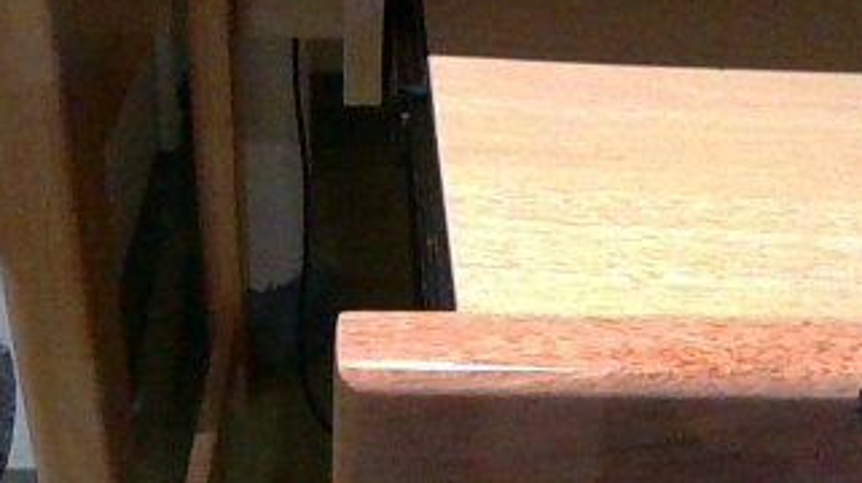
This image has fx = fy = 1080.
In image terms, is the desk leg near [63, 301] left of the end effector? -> yes
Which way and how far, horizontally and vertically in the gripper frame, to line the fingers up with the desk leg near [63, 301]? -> left: 115 mm / down: 184 mm
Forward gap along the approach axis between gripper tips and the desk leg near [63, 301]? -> 251 mm
